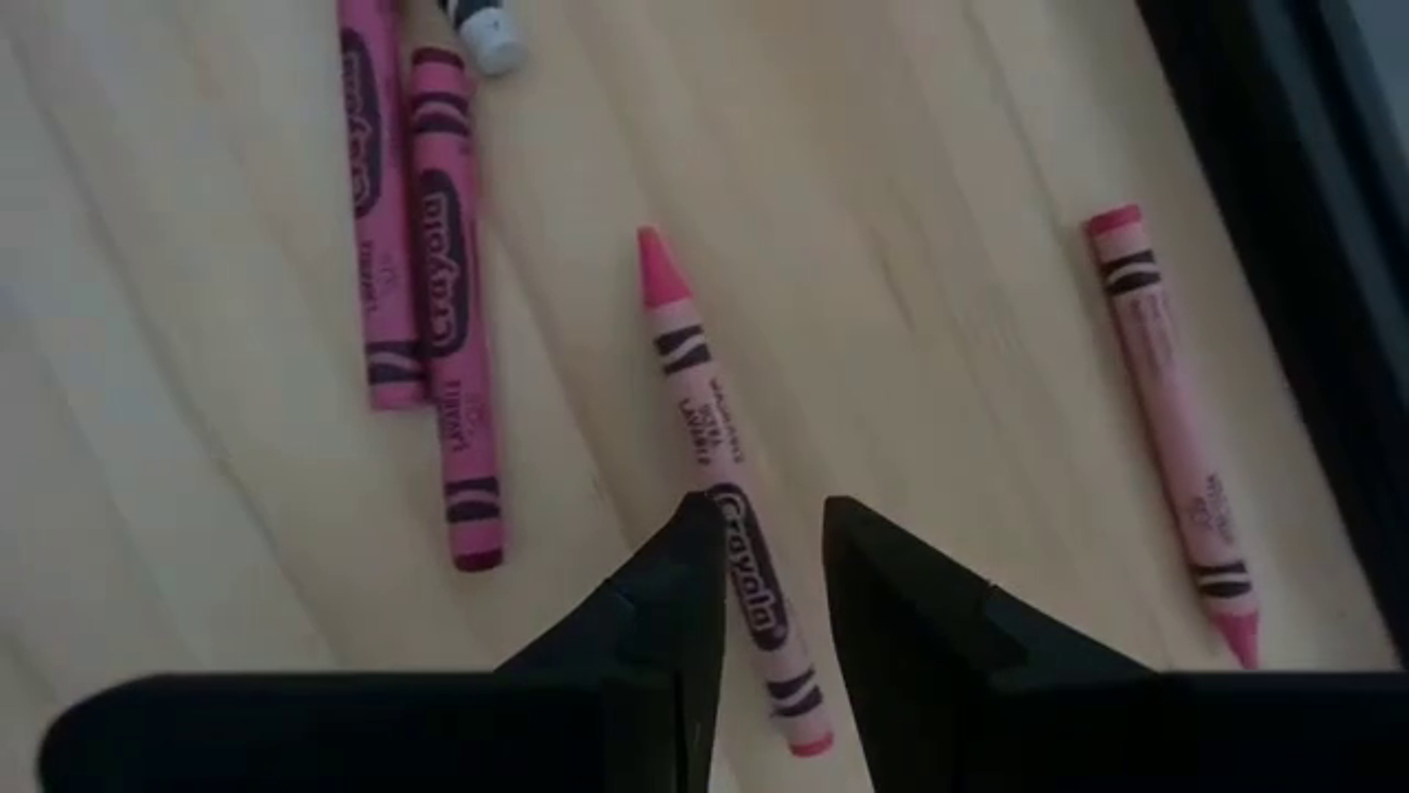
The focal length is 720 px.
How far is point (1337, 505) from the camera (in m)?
0.14
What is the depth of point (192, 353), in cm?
11.3
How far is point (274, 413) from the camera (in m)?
0.12
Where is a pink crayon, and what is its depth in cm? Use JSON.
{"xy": [1132, 283], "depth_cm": 13.3}
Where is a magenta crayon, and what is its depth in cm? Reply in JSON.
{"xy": [443, 142], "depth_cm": 11.4}
